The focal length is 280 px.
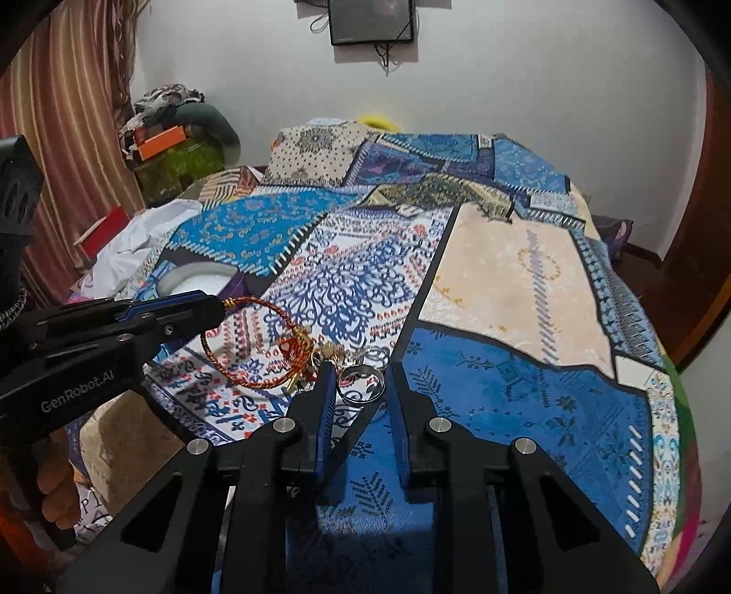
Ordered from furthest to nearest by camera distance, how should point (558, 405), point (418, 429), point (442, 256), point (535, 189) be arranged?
point (535, 189)
point (442, 256)
point (558, 405)
point (418, 429)

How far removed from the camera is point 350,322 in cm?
18.2

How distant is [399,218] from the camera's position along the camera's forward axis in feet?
1.062

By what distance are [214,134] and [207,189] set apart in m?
0.686

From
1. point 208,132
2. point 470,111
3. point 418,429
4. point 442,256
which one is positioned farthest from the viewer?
point 208,132

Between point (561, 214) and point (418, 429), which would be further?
point (561, 214)

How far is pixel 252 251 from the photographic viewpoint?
0.327 m

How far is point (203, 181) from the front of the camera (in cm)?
103.3

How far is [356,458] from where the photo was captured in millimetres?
104

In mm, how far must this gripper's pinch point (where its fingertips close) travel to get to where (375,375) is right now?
28

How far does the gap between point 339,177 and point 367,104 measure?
0.970 meters

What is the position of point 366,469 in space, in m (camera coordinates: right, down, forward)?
(0.004, 0.067, 0.099)

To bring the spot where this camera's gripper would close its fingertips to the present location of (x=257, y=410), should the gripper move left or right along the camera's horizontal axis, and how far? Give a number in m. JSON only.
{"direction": "left", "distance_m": 0.052}

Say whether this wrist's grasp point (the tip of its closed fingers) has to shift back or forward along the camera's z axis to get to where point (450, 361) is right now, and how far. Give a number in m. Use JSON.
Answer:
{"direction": "forward", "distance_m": 0.026}

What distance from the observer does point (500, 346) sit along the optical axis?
0.158 metres

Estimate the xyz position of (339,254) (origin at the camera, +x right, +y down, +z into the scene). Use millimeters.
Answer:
(-18, -52, 303)

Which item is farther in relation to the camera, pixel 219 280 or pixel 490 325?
pixel 219 280

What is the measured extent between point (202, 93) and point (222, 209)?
5.268 ft

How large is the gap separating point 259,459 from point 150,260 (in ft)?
1.397

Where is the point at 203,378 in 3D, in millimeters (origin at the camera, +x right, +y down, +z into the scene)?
(-93, 46, 150)

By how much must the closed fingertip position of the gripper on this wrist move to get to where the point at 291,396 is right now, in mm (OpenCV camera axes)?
(-36, 13, 13)

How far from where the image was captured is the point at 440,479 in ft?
0.203

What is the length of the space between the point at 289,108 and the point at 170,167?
2.430 feet

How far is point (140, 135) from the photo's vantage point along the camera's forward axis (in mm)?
1050

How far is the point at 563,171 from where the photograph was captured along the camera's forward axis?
109.9 cm

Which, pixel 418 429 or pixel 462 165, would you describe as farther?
pixel 462 165

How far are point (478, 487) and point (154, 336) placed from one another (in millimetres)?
121
